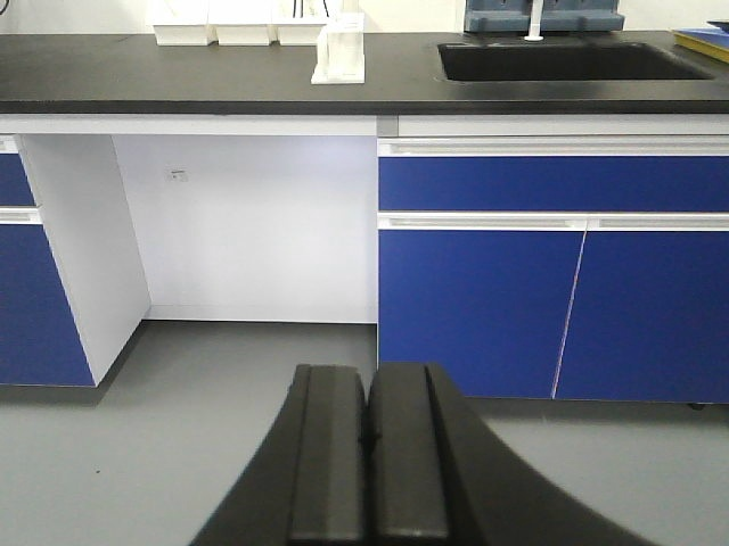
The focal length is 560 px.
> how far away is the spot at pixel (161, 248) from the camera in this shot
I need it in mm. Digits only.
1537
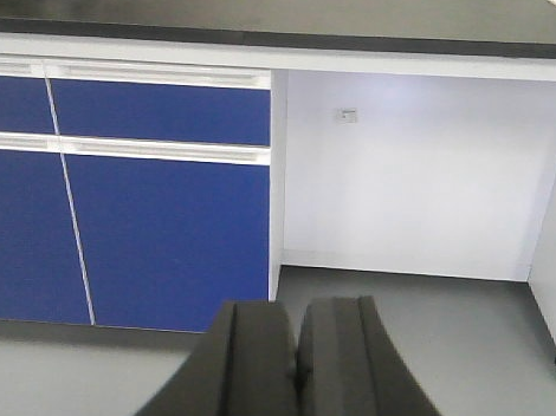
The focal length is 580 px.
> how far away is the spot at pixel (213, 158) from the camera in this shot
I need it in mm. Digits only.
1074
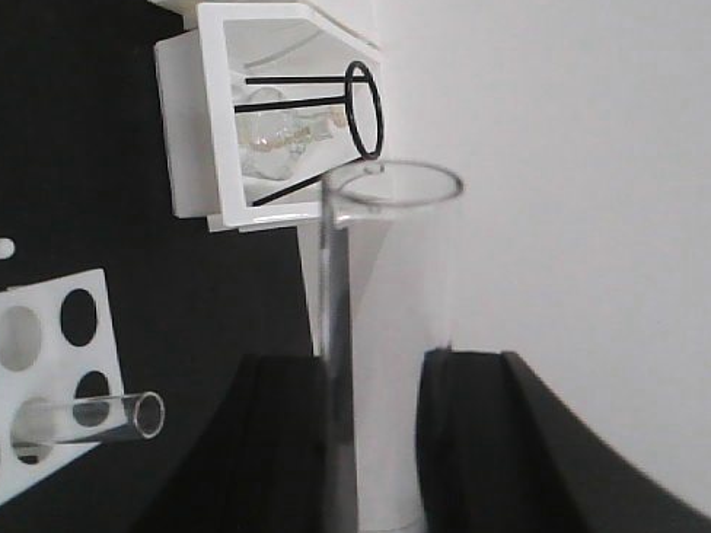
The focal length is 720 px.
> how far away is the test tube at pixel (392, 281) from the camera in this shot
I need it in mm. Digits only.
114
